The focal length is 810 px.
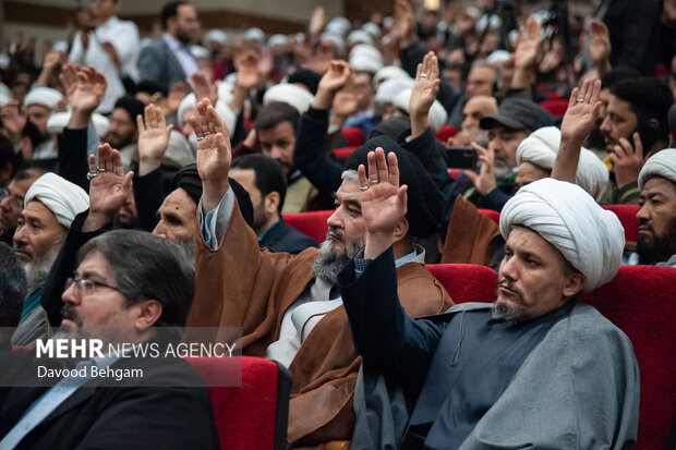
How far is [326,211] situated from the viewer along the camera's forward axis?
356 cm

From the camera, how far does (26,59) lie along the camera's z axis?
952 cm

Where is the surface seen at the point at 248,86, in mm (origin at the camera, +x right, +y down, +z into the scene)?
(-575, -886, 5207)

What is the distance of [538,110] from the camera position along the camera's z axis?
425cm

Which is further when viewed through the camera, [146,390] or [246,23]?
[246,23]

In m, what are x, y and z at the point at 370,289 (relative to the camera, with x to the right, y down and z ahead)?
(0.08, 0.16, 2.02)

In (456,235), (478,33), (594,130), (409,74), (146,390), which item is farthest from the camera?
(478,33)

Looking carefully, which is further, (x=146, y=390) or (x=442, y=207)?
(x=442, y=207)

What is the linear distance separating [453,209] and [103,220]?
1416 mm

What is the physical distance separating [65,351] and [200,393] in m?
0.37

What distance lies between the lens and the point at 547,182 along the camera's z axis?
7.22ft

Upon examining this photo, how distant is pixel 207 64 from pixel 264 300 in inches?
267

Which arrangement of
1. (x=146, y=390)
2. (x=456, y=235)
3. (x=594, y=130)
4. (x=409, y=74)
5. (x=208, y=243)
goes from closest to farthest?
(x=146, y=390), (x=208, y=243), (x=456, y=235), (x=594, y=130), (x=409, y=74)

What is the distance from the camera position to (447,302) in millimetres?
2432

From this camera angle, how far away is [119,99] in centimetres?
516

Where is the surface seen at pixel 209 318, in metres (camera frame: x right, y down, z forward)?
(-0.40, 0.30, 2.57)

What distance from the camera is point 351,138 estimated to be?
6039mm

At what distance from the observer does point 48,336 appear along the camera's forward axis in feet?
8.08

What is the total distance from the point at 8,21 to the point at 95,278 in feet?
41.3

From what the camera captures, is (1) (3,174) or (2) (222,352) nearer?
(2) (222,352)

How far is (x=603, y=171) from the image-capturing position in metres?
3.30

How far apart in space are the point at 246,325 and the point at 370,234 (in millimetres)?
767

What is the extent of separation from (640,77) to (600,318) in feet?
7.93
